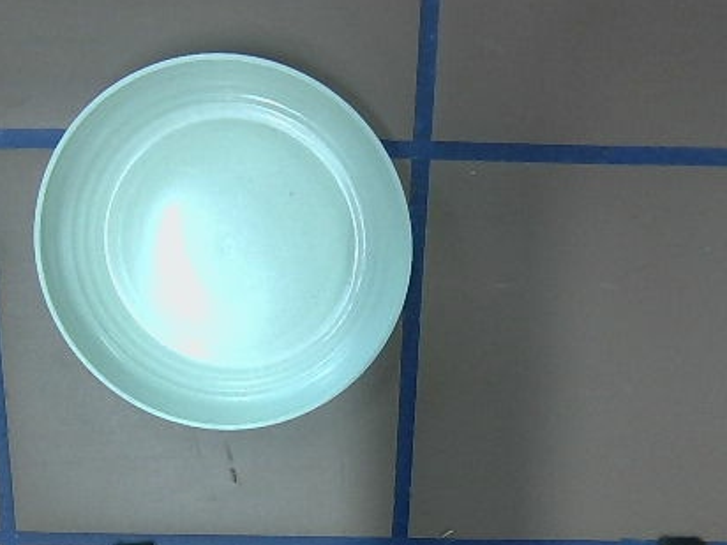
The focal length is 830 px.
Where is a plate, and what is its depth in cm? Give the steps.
Pixel: (223, 219)
Opposite edges: (36, 240), (410, 240)
Size in the image = 410 - 36 = 374 px
Actual size: about 19.6 cm
Distance = focal length * actual size / size in the image = 830 * 19.6 / 374 = 43.5 cm
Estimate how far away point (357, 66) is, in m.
0.434
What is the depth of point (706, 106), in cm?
44.2
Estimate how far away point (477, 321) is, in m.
0.472
